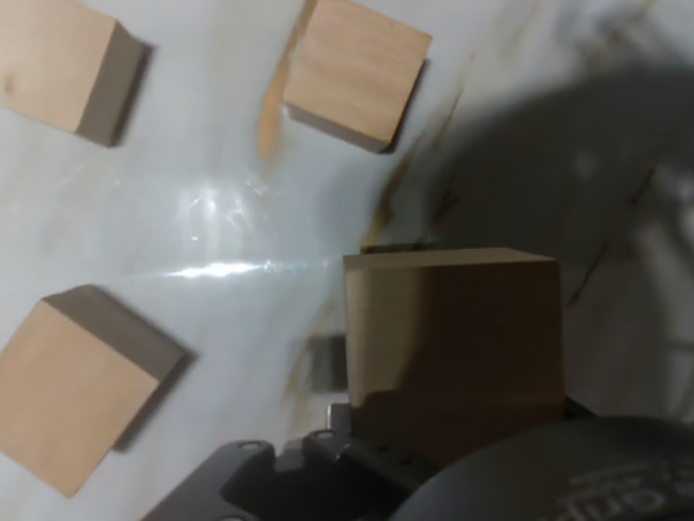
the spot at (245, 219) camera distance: 32.2 cm
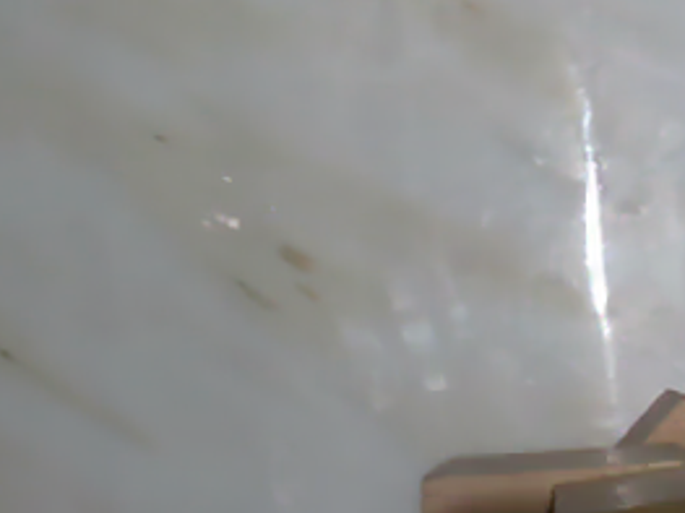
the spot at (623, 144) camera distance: 38.1 cm
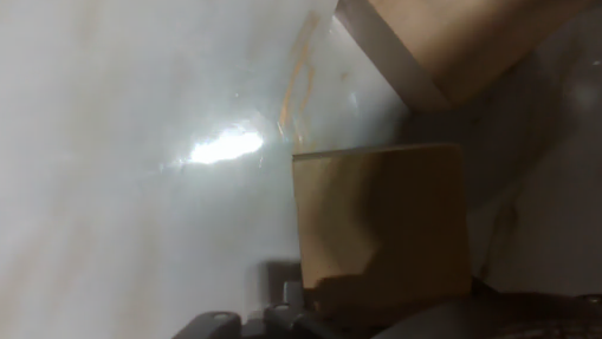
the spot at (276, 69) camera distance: 24.0 cm
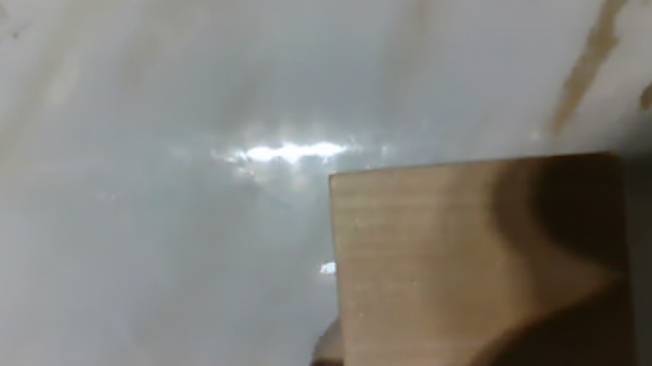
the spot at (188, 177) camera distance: 30.3 cm
